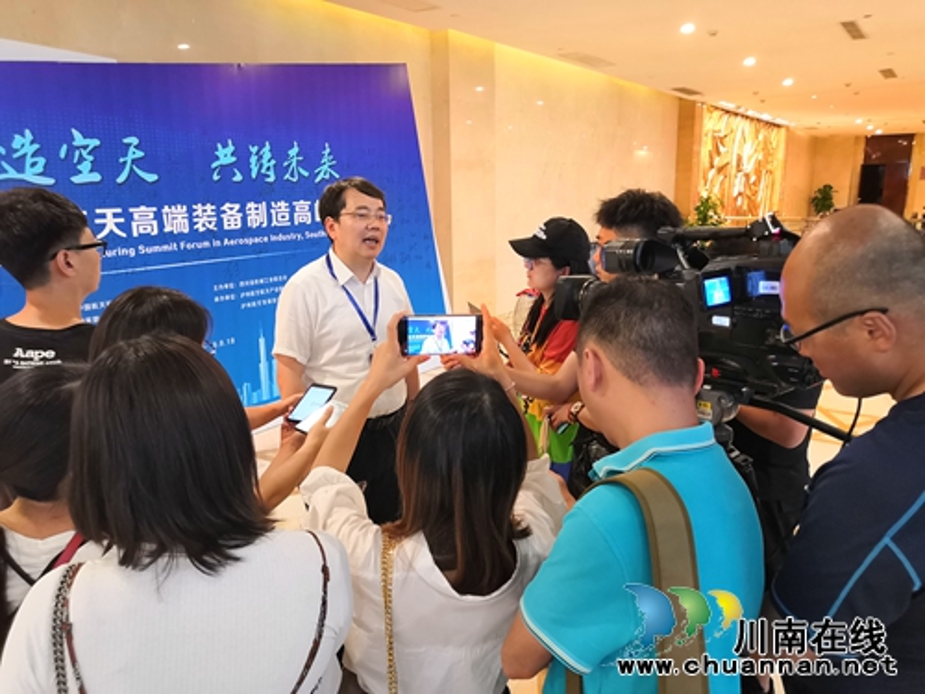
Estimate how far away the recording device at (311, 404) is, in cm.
193.7
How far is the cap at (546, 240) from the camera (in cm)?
220.0
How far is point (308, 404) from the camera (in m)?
1.931
